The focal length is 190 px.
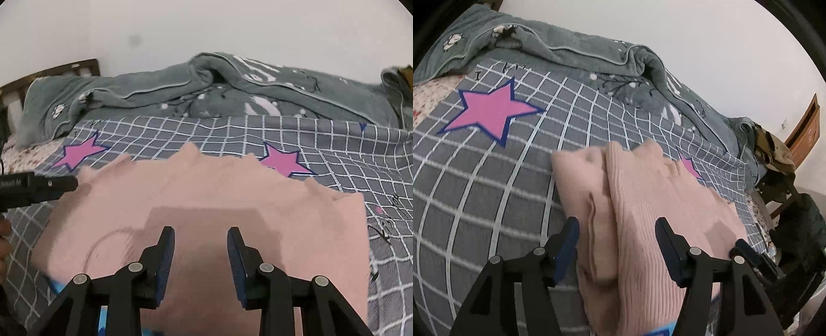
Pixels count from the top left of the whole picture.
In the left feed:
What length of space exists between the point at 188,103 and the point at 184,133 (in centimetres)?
10.1

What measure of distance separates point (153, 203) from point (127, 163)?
106 millimetres

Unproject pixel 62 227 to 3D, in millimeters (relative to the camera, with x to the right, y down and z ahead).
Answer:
(-172, 67, 166)

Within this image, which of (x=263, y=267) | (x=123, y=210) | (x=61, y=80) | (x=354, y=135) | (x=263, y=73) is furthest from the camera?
(x=61, y=80)

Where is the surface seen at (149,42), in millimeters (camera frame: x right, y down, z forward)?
(-299, -688, 813)

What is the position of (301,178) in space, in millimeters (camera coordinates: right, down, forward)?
(161, 15, 287)

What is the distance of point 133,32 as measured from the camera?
31.36 inches

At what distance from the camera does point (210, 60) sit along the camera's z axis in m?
0.454

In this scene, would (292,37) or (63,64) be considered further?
(63,64)

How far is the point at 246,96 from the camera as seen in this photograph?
45.1 cm

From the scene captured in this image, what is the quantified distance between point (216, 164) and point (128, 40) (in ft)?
3.368

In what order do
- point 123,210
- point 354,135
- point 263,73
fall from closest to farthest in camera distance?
point 123,210
point 354,135
point 263,73

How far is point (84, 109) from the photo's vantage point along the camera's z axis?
1.750 feet

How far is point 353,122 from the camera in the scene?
344 mm

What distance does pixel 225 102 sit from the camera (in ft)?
1.501

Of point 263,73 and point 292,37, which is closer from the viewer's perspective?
point 263,73

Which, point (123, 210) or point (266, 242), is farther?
point (123, 210)

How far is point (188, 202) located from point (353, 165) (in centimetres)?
33.5

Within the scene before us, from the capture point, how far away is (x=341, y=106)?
0.367m

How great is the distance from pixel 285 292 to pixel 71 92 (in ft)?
3.013

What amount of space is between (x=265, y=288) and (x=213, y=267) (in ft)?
0.275

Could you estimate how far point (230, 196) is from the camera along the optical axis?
0.732 ft

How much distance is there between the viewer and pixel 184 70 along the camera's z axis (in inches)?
20.97
